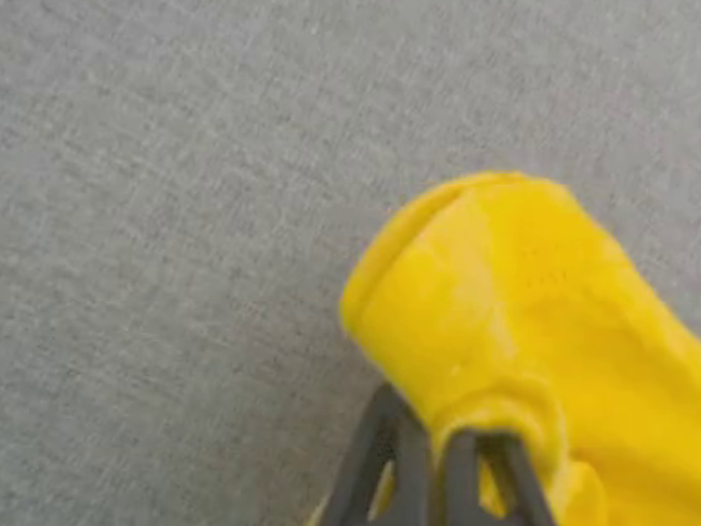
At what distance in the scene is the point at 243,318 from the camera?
177 millimetres

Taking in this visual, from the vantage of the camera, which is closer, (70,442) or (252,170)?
(70,442)

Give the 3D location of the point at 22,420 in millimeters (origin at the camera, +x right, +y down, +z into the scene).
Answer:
(-57, 28, 156)

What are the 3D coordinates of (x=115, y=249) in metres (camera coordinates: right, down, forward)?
(-0.044, -0.002, 0.173)

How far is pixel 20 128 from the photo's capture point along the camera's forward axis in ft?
0.580

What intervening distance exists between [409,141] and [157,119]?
0.057 m

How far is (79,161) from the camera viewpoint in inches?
7.02

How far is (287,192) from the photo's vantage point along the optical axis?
0.626 ft

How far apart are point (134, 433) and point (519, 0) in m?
0.153

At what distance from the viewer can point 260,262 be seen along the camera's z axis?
183 millimetres

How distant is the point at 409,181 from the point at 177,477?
84 millimetres

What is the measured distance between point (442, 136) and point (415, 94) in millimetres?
12

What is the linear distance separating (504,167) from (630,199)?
36 mm

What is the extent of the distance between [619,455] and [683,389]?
0.018 m

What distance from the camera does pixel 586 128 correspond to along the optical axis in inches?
9.04

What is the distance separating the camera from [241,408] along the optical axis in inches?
6.68

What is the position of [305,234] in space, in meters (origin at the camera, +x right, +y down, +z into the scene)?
(-0.009, -0.006, 0.189)

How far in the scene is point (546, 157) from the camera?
220 mm

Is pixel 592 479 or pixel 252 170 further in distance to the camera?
pixel 252 170

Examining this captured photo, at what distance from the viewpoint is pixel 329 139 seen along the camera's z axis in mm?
200
